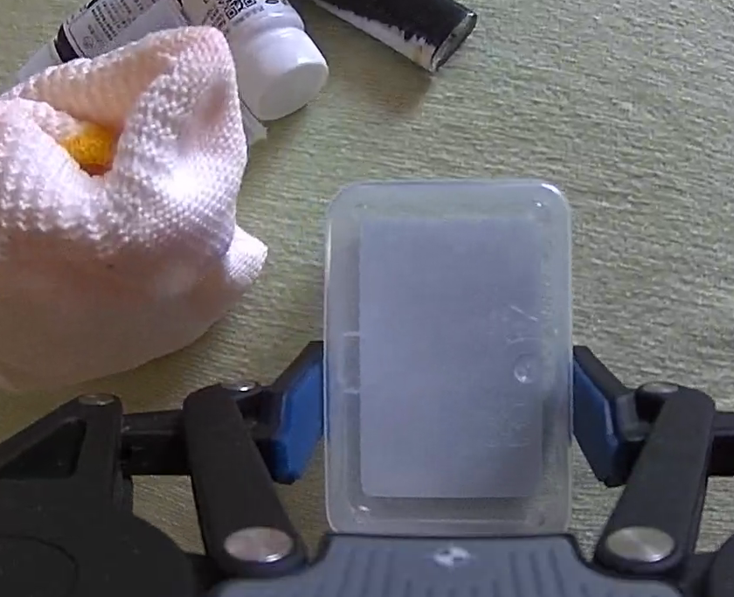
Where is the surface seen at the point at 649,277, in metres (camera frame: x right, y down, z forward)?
(0.078, -0.005, 0.170)

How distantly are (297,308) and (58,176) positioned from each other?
81mm

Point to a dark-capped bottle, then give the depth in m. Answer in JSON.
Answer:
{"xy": [119, 12], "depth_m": 0.174}

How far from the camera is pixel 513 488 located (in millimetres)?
129

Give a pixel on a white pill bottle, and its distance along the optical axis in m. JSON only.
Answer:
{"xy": [259, 30], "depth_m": 0.165}

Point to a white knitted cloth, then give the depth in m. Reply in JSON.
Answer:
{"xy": [101, 222], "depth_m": 0.124}

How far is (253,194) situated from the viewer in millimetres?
190

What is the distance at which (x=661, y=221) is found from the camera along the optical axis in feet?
0.563

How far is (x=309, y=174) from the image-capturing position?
0.188 m

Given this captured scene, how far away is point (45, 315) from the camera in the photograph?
0.455 feet

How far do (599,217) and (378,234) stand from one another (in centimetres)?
7.3

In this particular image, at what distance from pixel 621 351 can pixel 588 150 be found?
5.8 cm

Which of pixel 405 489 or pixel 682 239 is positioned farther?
pixel 682 239

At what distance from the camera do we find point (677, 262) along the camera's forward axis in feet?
0.556

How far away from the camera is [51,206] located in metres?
0.120

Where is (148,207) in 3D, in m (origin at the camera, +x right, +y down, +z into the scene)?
(-0.044, -0.017, 0.127)

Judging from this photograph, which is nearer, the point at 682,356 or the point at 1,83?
the point at 682,356

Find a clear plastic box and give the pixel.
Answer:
[448, 344]

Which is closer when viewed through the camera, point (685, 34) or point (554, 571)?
point (554, 571)

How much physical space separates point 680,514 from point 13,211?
12.6 cm

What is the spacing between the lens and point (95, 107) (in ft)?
0.421
